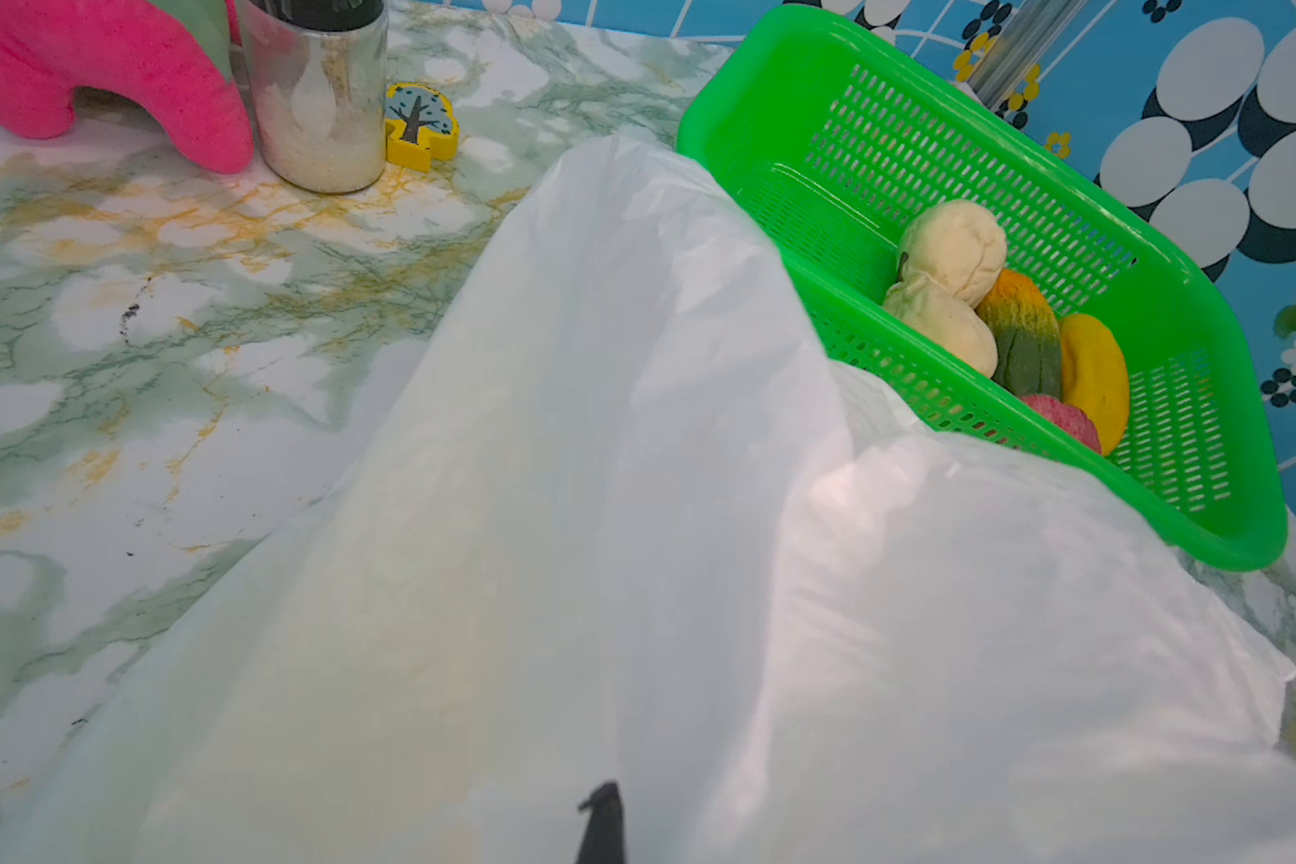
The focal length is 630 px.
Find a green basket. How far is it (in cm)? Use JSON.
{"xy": [827, 131], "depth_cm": 47.9}
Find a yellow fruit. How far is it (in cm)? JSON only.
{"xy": [1095, 376], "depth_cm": 42.5}
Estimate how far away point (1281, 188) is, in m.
0.554
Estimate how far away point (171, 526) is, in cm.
24.7
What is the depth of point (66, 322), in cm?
26.9
